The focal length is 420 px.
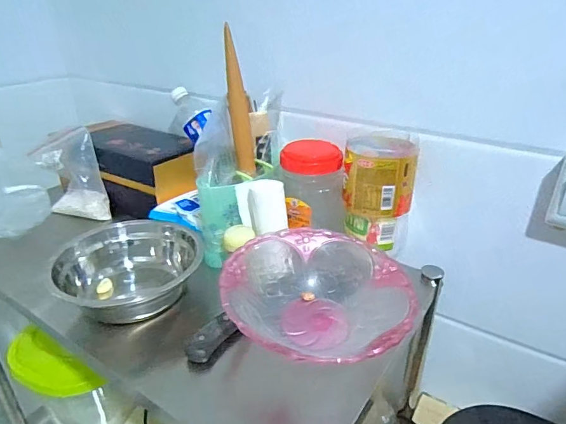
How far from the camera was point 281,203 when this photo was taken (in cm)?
59.0

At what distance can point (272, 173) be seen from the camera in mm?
663

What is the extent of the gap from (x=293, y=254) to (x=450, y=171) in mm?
259

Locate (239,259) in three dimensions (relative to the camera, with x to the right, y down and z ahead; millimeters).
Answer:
(-55, 60, 533)

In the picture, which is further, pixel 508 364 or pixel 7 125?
pixel 7 125

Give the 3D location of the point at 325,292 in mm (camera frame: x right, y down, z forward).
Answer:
(58, 111, 572)

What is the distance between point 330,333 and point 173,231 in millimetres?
258

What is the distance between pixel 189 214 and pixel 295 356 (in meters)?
0.37

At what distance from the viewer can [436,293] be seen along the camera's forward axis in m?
0.61

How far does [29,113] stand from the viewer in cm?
92.0

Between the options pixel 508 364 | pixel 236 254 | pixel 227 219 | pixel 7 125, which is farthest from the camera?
pixel 7 125

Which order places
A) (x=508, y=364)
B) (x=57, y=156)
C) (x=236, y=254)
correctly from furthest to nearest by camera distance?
(x=57, y=156)
(x=508, y=364)
(x=236, y=254)

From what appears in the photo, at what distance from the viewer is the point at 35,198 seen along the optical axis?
64.4 centimetres

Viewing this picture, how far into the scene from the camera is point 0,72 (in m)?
0.87

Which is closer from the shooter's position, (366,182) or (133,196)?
(366,182)

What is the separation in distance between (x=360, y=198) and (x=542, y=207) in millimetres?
232

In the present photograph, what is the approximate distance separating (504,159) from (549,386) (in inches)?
14.70

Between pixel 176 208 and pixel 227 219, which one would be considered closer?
pixel 227 219

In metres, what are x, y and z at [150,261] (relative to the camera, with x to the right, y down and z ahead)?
(-0.189, 0.070, 0.607)

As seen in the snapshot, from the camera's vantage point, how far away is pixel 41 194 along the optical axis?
654 millimetres

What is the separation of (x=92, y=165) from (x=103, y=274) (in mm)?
258

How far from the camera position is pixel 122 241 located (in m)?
0.59

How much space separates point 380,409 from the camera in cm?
76.1
